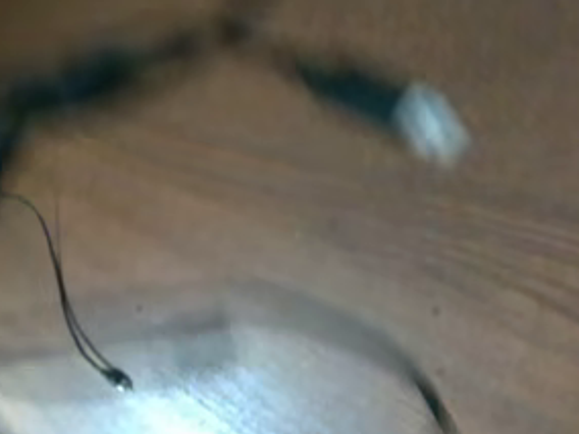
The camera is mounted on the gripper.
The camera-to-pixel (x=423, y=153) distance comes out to 0.357m.
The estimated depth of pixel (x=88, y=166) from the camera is 0.565m.
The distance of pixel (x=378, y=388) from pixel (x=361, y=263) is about 0.066m.
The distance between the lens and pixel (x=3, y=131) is 0.695m.
